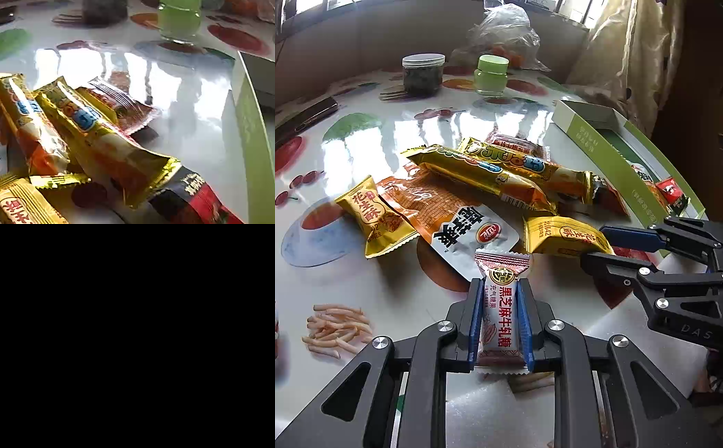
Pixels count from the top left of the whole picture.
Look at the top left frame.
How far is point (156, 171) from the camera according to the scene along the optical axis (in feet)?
0.450

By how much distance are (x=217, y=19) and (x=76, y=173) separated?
14.78 inches

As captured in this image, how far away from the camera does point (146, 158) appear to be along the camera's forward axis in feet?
0.459

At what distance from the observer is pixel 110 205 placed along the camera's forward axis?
0.460 ft

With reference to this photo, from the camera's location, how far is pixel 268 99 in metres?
0.234

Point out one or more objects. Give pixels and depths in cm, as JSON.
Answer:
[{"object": "desk", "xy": [181, 81], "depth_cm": 24.5}]

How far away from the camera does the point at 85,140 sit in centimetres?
15.1

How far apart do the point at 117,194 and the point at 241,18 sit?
431 millimetres

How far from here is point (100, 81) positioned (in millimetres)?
203

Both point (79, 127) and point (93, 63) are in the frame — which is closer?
point (79, 127)

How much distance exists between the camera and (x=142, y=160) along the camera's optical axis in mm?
139

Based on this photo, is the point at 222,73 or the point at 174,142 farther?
the point at 222,73

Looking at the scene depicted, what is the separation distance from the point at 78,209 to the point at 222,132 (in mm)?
121

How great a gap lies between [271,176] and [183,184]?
49mm

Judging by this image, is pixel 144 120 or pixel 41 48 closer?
pixel 144 120

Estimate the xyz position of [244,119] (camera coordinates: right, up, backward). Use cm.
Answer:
(8.1, -0.1, -18.8)

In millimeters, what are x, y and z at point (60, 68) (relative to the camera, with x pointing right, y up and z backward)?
(-73, 45, -254)

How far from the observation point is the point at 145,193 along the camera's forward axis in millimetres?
132
